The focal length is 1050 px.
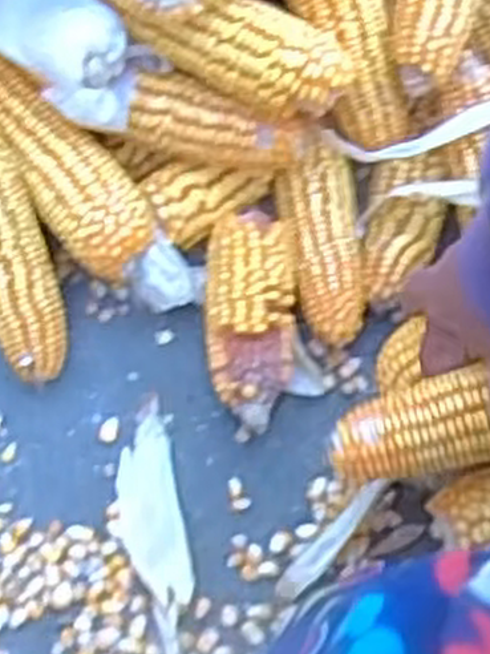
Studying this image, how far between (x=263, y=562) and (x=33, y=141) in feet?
0.864

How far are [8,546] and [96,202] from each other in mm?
192

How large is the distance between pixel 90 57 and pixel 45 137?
2.25 inches

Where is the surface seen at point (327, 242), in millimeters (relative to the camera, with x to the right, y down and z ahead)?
(48, -50, 623)

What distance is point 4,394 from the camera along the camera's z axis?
599 millimetres

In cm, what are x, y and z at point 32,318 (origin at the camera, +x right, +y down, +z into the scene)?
(-11.8, -0.5, 57.7)

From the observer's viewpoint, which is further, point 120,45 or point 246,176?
point 246,176

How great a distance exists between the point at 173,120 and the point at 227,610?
0.889 ft

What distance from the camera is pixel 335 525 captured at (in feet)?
1.923

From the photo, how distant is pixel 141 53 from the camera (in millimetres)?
588

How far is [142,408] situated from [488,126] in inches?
10.04

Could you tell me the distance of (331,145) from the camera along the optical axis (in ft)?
2.068

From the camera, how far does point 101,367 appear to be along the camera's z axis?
615 mm

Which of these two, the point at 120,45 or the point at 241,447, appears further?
the point at 241,447

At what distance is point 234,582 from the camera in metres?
0.579

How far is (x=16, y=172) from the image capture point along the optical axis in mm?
565

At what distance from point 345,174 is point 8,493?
0.272 meters

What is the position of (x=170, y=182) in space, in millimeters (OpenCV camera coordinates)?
(-44, -86, 618)

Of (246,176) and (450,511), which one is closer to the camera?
(450,511)

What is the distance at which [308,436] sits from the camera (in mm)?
616

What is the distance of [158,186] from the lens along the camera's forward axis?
0.615 metres
